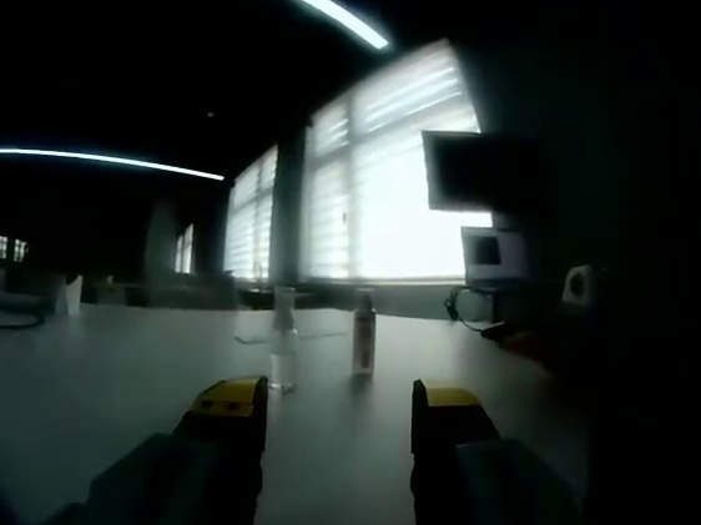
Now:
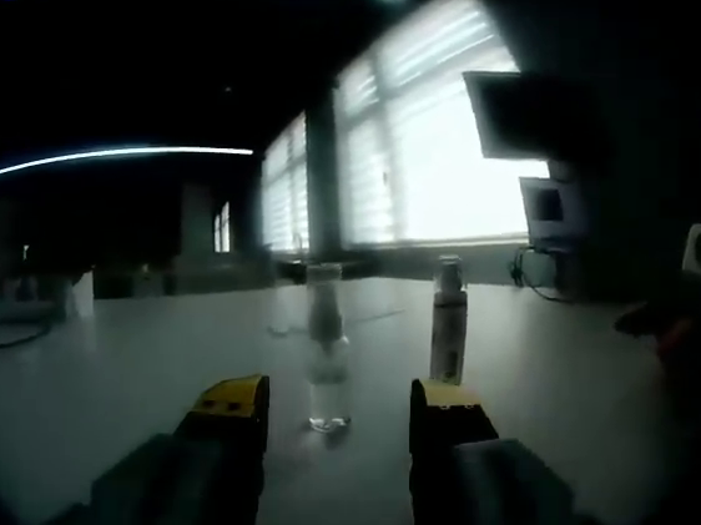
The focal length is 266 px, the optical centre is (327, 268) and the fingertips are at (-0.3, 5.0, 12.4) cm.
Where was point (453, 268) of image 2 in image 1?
[367, 298]
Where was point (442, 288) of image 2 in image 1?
[359, 308]
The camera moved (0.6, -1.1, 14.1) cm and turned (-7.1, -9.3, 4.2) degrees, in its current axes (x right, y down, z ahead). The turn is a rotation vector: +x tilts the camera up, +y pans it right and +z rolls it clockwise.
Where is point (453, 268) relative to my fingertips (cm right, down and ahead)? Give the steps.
Match in image 1: (367, 298)
Lens distortion: too large to triangulate
Estimated depth ≈ 20.5 cm
Right of the camera ≈ 10.5 cm
Down from the camera ≈ 0.0 cm
From the fingertips = (right, down, depth) − fingertips = (10.5, 0.0, 20.5) − (-0.3, 5.0, 12.4) = (10.8, -5.0, 8.1) cm
Between the fingers? no
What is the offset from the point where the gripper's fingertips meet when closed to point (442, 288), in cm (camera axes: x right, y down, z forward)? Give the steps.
Match in image 1: (359, 308)
Lens distortion: too large to triangulate
Estimated depth ≈ 20.8 cm
Right of the camera ≈ 9.6 cm
Down from the camera ≈ 1.7 cm
From the fingertips = (right, down, depth) − fingertips = (9.6, 1.7, 20.8) − (-0.3, 5.0, 12.4) = (9.9, -3.3, 8.4) cm
Between the fingers? no
